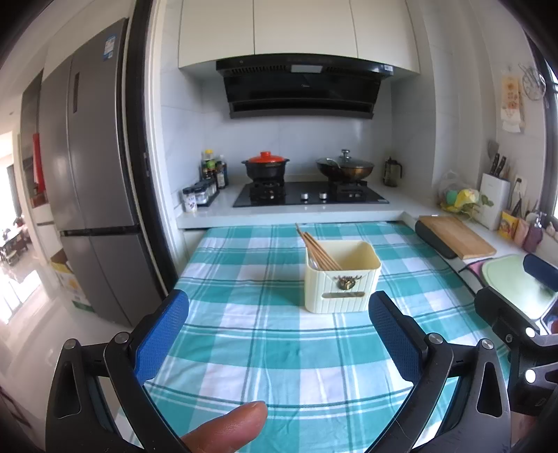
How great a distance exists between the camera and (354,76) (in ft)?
3.00

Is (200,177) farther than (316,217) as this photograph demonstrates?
Yes

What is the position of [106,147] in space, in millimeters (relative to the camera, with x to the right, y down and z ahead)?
(-762, -369, 679)

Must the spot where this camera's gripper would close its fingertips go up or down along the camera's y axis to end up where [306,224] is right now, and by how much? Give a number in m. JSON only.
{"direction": "up", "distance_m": 0.060}

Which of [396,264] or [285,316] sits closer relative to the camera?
[285,316]

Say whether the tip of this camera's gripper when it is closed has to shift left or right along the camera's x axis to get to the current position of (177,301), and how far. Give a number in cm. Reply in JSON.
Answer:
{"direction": "left", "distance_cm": 5.1}

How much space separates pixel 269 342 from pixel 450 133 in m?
1.25

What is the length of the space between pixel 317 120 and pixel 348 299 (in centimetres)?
118.0

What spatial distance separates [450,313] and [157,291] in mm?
1260

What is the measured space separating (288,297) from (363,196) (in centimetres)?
77.1

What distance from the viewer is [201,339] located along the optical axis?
1.329 ft

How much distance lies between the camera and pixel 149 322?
7.7 centimetres

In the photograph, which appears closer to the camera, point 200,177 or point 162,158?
point 162,158

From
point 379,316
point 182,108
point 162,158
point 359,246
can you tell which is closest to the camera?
point 379,316

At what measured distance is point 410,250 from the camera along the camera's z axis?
681 millimetres

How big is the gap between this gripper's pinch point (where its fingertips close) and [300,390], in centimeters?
30.1

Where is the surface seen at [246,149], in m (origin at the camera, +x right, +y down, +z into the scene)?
(-0.204, -0.527, 1.323)

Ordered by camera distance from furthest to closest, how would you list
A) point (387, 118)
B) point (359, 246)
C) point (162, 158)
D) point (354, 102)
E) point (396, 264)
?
point (387, 118), point (354, 102), point (162, 158), point (396, 264), point (359, 246)

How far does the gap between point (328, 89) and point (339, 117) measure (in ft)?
0.82

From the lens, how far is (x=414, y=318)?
413 mm

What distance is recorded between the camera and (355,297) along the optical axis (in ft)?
1.45

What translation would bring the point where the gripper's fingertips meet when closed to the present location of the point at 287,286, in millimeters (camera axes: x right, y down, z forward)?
(28, 117, 436)

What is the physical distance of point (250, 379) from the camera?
323mm

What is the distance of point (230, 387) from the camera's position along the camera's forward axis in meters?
0.31

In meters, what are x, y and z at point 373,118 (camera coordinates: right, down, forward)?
(0.653, -0.763, 1.213)

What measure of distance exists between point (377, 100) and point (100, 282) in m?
2.20

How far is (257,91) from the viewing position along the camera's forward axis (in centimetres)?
102.4
